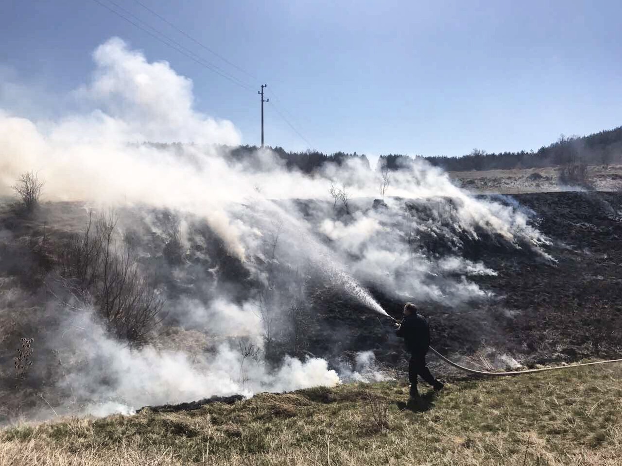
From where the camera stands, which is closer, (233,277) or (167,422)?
(167,422)

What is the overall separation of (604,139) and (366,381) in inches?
3608

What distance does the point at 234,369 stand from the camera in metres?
10.5

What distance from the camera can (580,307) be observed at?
15.5 metres

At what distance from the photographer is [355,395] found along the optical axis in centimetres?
772

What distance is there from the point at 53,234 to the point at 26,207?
3.21 meters

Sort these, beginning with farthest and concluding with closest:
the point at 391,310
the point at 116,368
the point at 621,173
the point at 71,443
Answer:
the point at 621,173, the point at 391,310, the point at 116,368, the point at 71,443

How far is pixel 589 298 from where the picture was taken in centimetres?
1650

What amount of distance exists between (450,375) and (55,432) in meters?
8.26

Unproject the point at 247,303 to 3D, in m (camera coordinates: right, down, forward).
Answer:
(-2.40, 2.66, 14.55)

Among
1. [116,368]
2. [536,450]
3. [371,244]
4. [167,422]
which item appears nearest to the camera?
[536,450]

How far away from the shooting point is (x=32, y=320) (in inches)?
432

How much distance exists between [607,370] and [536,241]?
1725 cm

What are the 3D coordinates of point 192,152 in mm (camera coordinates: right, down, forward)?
(-9614, -6574, 31469)

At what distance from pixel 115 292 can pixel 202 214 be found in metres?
9.66

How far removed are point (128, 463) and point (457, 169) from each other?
263 ft

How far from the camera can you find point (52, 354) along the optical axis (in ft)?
32.9

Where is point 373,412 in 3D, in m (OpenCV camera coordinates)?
(1.01, 2.87, 6.20)

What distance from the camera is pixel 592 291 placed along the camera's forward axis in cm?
1720

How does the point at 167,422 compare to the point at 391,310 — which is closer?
the point at 167,422

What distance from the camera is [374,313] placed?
14.4 m

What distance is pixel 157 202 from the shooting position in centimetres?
1908

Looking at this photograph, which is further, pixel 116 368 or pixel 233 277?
pixel 233 277
